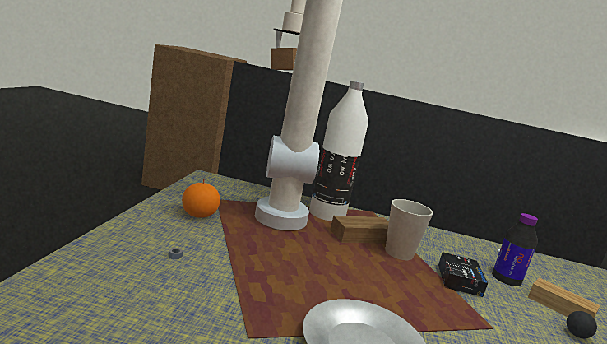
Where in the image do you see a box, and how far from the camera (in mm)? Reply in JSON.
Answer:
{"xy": [283, 58], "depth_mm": 1236}

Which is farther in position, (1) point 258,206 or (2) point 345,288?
(1) point 258,206

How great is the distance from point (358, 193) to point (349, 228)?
1.395 feet

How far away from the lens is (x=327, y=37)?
2.492 feet

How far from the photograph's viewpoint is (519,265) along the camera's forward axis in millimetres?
800

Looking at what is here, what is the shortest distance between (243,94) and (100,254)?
2.327 feet

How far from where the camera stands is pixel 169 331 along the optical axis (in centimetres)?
51.6

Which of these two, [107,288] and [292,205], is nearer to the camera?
[107,288]

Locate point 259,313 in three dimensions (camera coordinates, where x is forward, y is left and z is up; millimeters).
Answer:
(580, 60, -194)

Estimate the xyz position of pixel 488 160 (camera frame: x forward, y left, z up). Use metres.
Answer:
(1.169, -0.522, 0.034)

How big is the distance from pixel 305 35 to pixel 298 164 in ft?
0.786

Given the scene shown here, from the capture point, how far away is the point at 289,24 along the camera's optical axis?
1220 mm

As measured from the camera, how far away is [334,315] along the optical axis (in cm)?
59.0

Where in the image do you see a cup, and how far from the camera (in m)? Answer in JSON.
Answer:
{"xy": [406, 228], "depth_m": 0.800}

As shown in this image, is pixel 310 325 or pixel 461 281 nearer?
pixel 310 325

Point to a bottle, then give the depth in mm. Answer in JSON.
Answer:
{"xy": [340, 155], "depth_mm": 906}

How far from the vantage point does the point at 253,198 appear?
0.995 m

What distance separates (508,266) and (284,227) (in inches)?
17.61

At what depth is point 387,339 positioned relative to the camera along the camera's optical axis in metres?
0.570

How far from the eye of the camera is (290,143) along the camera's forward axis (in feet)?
2.685
